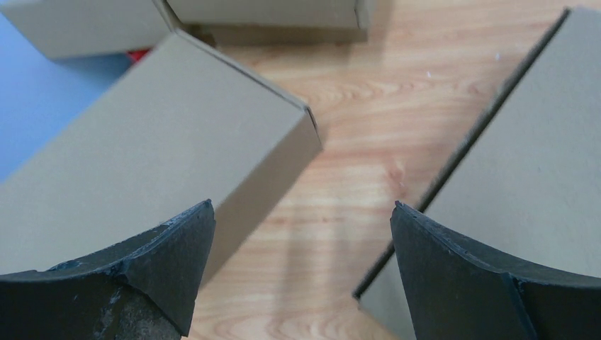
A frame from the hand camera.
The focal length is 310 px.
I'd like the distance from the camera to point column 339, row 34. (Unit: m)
Roughly 0.326 m.
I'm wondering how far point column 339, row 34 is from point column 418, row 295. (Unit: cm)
About 28.7 cm apart.
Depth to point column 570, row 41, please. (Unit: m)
Around 0.207 m.
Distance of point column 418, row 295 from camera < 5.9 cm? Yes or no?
No.
